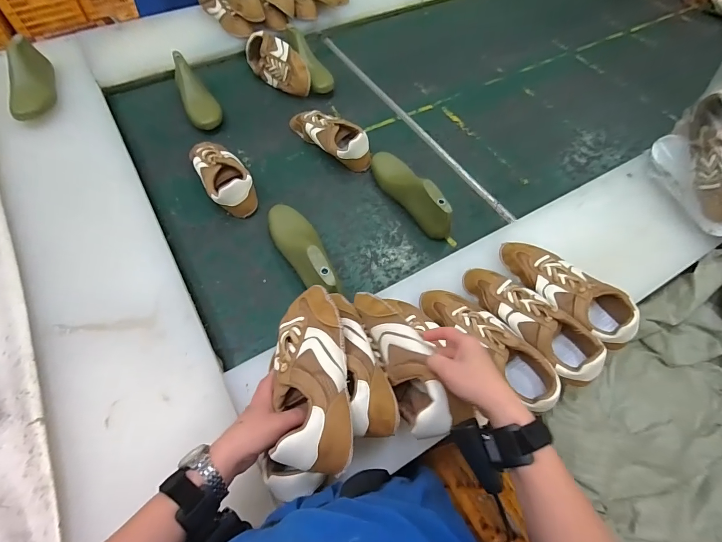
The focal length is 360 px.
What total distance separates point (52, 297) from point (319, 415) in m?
0.517

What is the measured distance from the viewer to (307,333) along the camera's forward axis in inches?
17.86

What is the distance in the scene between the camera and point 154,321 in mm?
574

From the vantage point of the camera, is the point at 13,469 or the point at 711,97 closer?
the point at 13,469

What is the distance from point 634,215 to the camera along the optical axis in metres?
0.744

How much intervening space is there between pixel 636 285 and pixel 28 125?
1.288 m

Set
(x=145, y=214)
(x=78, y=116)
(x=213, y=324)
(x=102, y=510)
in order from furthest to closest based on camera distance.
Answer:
(x=78, y=116) → (x=145, y=214) → (x=213, y=324) → (x=102, y=510)

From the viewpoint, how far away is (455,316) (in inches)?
21.78

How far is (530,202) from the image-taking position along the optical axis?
2.696 ft

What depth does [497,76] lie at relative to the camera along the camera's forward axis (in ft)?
3.480

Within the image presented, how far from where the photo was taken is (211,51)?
97.1 centimetres

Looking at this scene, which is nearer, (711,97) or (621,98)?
(711,97)

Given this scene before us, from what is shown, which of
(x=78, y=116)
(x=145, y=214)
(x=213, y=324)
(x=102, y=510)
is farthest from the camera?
(x=78, y=116)

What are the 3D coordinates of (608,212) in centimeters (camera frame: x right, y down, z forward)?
(50.3, -11.8, 75.4)

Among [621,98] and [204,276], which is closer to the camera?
[204,276]

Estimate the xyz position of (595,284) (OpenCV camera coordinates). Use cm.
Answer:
(37.6, 2.2, 59.3)

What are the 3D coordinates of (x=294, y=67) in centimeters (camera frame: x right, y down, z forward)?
(-17.0, -51.6, 92.2)

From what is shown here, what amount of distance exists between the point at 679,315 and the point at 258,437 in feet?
2.608

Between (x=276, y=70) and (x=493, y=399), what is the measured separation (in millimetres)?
944

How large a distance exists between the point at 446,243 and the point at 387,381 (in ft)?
1.259

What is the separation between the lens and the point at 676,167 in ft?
2.527

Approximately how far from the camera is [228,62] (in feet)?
3.375

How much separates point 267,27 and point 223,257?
0.739 meters
